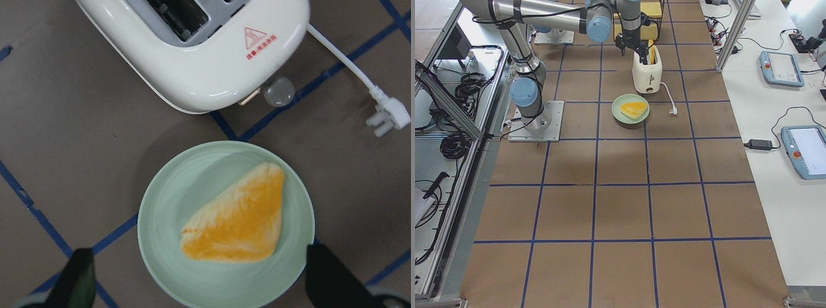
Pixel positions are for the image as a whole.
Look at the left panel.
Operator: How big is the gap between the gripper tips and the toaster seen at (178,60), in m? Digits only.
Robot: 0.136
